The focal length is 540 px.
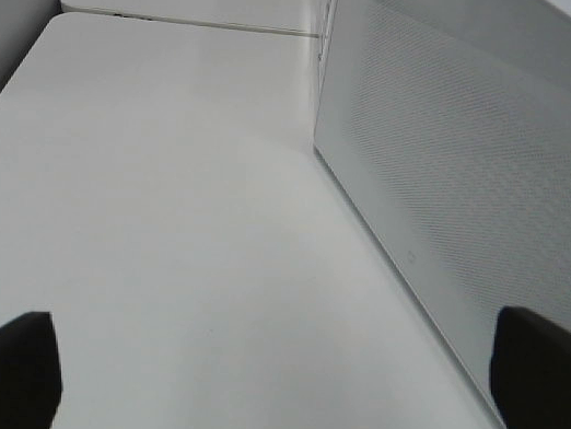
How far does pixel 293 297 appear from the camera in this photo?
0.41 metres

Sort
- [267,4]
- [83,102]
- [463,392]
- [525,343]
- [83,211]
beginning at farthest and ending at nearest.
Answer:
[267,4]
[83,102]
[83,211]
[463,392]
[525,343]

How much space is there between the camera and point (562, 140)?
0.813ft

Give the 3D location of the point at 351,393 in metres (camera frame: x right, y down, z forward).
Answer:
(0.044, 0.120, 0.364)

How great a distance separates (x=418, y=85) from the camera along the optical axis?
345 mm

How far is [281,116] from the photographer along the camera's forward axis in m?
0.56

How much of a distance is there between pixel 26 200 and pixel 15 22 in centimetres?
27.3

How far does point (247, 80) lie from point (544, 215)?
396 mm

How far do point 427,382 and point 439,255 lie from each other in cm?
8.8

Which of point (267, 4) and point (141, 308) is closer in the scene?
point (141, 308)

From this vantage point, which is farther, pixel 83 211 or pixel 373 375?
pixel 83 211

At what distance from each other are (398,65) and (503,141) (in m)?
0.11

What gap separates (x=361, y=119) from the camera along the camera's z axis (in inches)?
16.77

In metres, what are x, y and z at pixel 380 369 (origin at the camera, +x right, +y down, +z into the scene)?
(0.065, 0.107, 0.377)

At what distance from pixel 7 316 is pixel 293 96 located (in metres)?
0.35

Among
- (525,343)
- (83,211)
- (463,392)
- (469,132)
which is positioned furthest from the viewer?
(83,211)

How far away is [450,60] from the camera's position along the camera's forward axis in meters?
0.31

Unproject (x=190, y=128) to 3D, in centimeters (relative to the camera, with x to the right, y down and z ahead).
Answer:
(-9.4, -8.6, 53.7)

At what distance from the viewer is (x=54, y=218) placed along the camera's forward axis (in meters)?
0.45

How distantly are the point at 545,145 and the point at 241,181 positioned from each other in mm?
285

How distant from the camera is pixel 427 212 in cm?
36.6

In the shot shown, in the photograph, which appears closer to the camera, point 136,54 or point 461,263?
point 461,263

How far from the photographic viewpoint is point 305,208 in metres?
0.47
